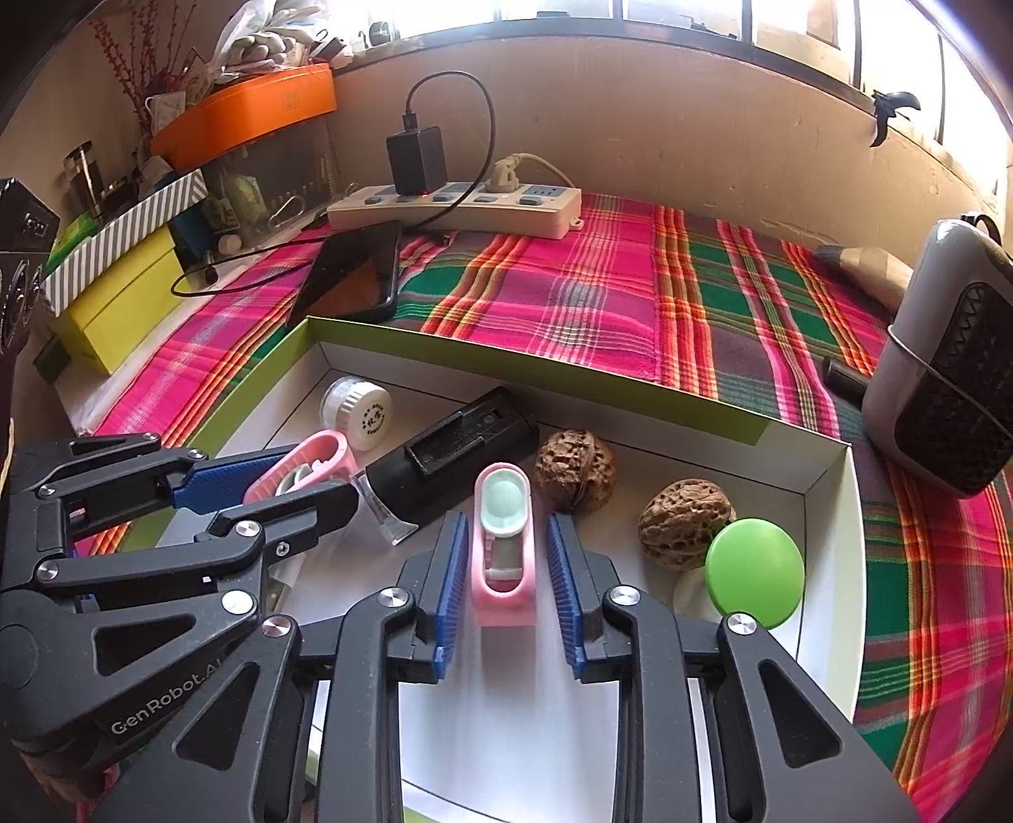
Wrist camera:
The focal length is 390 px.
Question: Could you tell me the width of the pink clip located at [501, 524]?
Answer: 17 millimeters

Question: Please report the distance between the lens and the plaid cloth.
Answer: 224 millimeters

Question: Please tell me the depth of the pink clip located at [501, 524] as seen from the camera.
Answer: 109 millimeters

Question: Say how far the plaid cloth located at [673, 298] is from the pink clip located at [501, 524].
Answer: 192 millimeters

